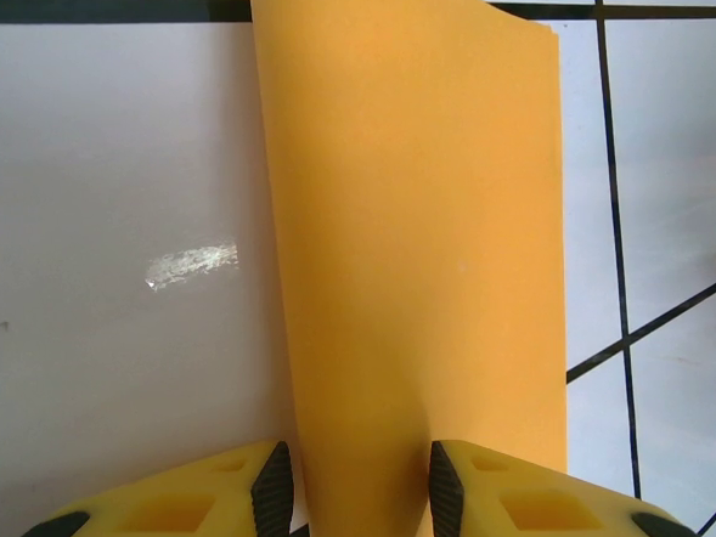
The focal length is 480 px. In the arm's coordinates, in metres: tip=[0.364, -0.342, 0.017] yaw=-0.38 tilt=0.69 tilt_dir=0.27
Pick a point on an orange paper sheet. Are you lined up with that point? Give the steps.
Orange paper sheet: at (411, 101)
Spot straight below the gripper: (358, 460)
Gap right in the image ≈ 0.011 m
Gap up in the image ≈ 0.070 m
Image right, in the arm's axes = (cos(yaw), sin(yaw)) = (cos(-0.38), sin(-0.38)) = (0.929, -0.371)
Image up, in the arm's axes = (-sin(yaw), cos(yaw)) = (0.371, 0.929)
Move = gap right × image right + gap up × image up = 0.011 × (0.929, -0.371) + 0.070 × (0.371, 0.929) = (0.036, 0.061) m
Goal = tip + move = (0.364, -0.342) + (0.036, 0.061) = (0.400, -0.281) m
Length of the move = √(0.036² + 0.061²) = 0.071 m
Lined up (within 0.02 m)? 0.071 ≥ 0.02, so no
